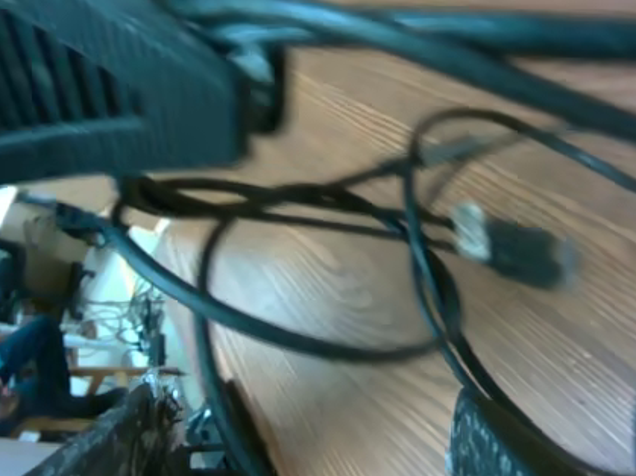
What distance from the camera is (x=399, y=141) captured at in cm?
52.1

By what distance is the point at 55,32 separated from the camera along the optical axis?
6.5 cm

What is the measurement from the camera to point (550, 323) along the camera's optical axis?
349mm

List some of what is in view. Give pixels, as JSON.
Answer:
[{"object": "cable strand", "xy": [213, 375]}]

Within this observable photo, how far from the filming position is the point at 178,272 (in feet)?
2.672

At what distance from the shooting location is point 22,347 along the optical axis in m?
1.725

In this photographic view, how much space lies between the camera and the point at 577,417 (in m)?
0.318

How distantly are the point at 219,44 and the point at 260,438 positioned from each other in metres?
0.537

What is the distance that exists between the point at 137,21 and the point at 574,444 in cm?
35.3

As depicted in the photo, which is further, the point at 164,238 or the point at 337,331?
the point at 164,238

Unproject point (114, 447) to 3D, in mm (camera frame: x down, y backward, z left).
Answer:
(29, -68, 28)

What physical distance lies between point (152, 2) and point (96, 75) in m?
0.014

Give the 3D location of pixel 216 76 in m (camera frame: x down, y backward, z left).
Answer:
(-0.020, -0.061, 0.013)

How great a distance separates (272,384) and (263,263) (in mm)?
159

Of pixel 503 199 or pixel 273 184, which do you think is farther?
pixel 273 184

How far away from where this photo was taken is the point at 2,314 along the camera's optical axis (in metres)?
2.817

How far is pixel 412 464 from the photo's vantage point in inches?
15.59

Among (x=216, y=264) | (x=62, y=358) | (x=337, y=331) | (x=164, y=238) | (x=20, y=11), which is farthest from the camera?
(x=62, y=358)
